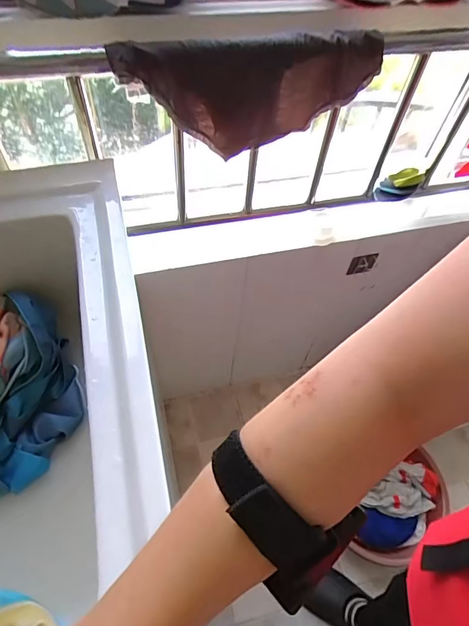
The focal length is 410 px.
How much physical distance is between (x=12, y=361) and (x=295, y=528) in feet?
1.414

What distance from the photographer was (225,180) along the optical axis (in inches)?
34.52

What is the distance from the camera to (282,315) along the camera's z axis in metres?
1.331

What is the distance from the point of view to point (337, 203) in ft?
2.784

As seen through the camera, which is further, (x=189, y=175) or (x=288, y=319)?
(x=288, y=319)

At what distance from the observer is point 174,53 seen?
52.6 cm

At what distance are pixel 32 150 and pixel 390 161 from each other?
29.52 inches

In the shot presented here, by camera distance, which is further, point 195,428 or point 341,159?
point 341,159

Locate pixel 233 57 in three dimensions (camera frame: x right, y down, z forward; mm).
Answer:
(-1, -344, 544)

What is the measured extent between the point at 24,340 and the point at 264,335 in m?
0.922

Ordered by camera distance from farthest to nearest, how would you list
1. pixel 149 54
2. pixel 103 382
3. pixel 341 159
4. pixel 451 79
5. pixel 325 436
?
1. pixel 341 159
2. pixel 451 79
3. pixel 149 54
4. pixel 103 382
5. pixel 325 436

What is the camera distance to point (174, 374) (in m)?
1.289

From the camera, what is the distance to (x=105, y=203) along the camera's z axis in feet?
1.702

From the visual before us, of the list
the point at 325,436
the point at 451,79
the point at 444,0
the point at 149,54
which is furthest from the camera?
the point at 451,79

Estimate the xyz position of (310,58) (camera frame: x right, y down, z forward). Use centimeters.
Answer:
(11.0, -36.5, 58.2)

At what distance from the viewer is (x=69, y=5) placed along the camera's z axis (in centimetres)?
48.6

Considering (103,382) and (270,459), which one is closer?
(270,459)

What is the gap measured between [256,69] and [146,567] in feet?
1.958

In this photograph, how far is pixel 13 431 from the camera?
1.641 feet

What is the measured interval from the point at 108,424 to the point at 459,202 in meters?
0.931

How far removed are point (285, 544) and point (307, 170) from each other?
84.3 cm

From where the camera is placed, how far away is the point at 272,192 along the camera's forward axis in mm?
962

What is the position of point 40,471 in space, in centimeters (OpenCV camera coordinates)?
(-23.5, 19.1, 49.4)
